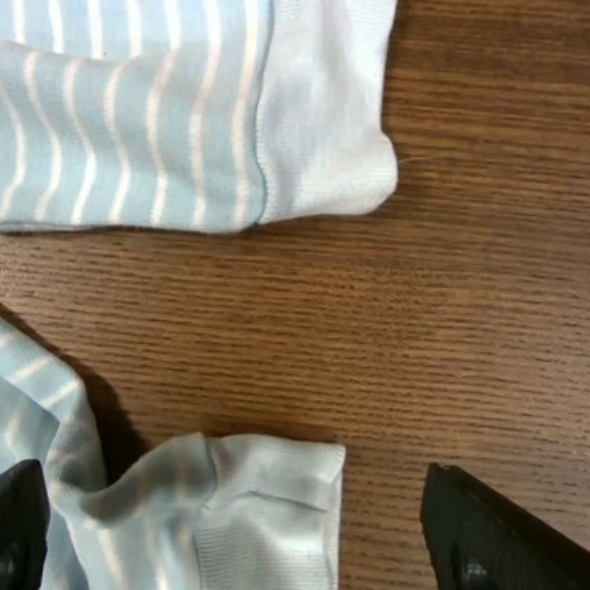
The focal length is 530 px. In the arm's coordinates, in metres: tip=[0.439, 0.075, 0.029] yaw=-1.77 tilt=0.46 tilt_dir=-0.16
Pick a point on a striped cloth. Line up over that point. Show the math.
Striped cloth: at (53, 113)
Spot straight below the gripper: (251, 437)
Error right in the image ≈ -0.051 m
Error up in the image ≈ 0.081 m
Image right, in the arm's axes = (cos(yaw), sin(yaw)) = (cos(-1.77), sin(-1.77)) = (-0.198, -0.980)
Image up, in the arm's axes = (-sin(yaw), cos(yaw)) = (0.980, -0.198)
Move = error right × image right + error up × image up = -0.051 × (-0.198, -0.980) + 0.081 × (0.980, -0.198) = (0.089, 0.034) m
Goal = tip + move = (0.439, 0.075) + (0.089, 0.034) = (0.528, 0.109) m
Length of the move = √(0.089² + 0.034²) = 0.095 m
Lined up to begin with (within 0.02 m)? 0.095 ≥ 0.02, so no
